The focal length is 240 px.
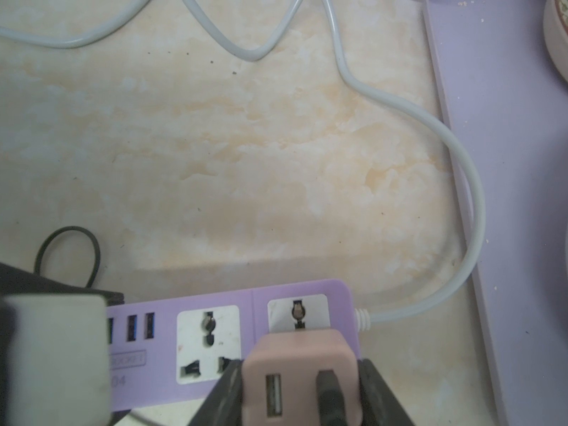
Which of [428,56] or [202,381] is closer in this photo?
[202,381]

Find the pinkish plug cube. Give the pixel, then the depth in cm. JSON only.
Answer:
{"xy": [299, 365], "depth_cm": 7.7}

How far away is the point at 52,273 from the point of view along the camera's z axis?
168mm

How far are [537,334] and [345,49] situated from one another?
0.245 m

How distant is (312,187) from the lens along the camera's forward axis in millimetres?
177

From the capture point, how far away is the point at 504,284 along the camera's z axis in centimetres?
15.2

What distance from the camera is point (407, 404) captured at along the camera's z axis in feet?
0.459

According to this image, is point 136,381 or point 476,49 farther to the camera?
point 476,49

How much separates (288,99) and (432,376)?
211 mm

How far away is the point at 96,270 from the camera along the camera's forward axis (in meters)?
0.166

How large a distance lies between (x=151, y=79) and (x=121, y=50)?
0.039m

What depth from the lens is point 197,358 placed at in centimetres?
11.8

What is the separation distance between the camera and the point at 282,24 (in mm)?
212

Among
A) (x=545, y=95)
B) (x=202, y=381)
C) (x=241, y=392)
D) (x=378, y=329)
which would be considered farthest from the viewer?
(x=545, y=95)

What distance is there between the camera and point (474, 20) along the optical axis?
210 millimetres

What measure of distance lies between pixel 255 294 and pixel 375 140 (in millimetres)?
141

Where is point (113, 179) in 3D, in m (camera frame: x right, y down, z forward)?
(-0.124, -0.023, 0.185)

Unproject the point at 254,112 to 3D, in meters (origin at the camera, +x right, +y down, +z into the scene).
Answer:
(-0.023, -0.075, 0.195)
